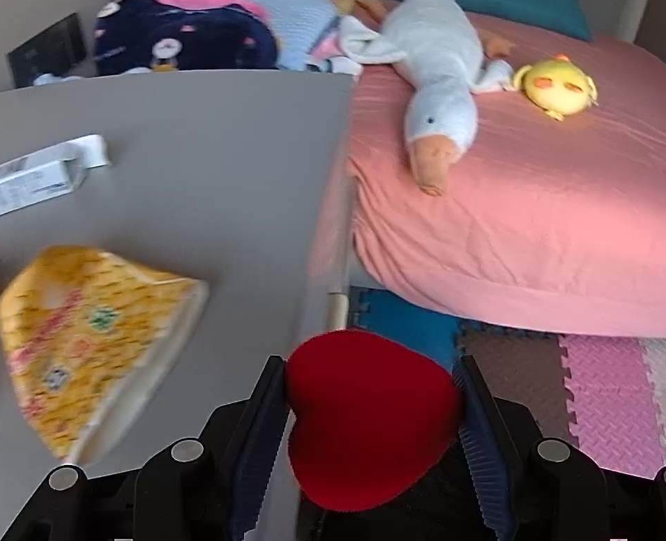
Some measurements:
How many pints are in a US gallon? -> 8 pints
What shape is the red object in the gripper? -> It is shaped like a heart.
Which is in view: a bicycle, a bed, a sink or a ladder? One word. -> Bed
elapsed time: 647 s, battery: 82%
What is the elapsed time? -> 647 s
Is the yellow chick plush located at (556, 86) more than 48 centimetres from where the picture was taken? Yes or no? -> yes
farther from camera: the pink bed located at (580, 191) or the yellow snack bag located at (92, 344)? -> pink bed
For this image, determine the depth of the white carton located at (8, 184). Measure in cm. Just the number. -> 23.4
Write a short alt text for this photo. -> A robot gripper holds a red object beside a grey table, with soft toys on a bed behind it.
